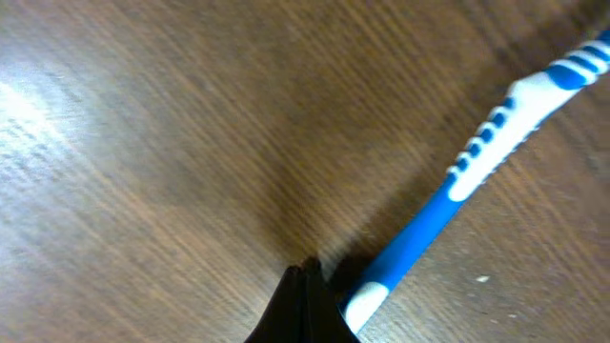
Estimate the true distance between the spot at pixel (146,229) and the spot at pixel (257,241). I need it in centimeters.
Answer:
3.6
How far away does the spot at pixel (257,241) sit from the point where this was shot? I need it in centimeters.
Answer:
9.8
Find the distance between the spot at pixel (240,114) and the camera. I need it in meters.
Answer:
0.089
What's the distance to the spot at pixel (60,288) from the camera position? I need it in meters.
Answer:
0.102
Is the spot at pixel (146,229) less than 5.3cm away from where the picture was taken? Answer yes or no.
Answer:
no
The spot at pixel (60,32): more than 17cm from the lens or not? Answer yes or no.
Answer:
no
